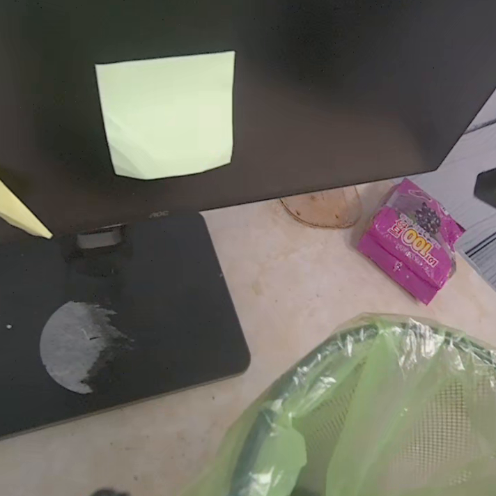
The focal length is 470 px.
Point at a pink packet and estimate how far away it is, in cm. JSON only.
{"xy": [411, 244], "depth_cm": 63.2}
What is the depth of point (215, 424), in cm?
45.3
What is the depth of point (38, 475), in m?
0.37
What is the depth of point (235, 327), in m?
0.50
